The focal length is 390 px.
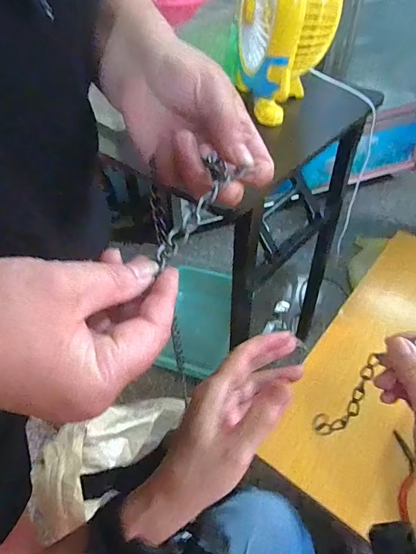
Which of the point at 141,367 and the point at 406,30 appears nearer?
the point at 141,367

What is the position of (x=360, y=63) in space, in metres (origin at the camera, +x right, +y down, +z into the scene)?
(0.688, -0.974, 1.814)

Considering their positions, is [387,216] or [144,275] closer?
[144,275]

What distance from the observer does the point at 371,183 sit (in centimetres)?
188.9

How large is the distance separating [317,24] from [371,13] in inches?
53.69

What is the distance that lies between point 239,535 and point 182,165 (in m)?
0.451

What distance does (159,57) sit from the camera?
0.826ft

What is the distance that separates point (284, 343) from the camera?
0.318 m

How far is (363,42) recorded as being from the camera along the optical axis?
1.756 meters

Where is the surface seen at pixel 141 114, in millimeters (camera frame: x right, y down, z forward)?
(-46, -113, 269)

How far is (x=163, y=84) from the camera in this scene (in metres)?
0.254

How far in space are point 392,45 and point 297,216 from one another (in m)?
1.380

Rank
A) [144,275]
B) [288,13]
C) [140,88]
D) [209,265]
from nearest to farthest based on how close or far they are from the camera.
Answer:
[144,275]
[140,88]
[288,13]
[209,265]

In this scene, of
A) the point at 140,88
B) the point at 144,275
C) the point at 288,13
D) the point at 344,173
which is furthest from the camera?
the point at 344,173

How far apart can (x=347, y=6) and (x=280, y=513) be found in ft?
4.521

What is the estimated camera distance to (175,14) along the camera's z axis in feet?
1.906

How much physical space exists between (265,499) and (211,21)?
0.811 metres

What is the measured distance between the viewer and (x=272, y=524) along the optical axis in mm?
495

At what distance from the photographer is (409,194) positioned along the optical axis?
179.7 cm

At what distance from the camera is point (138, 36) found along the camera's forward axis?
0.896ft

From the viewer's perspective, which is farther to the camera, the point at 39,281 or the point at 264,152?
the point at 264,152

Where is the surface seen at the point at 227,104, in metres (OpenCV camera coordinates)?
(0.011, -0.105, 0.240)

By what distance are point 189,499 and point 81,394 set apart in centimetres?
15.9
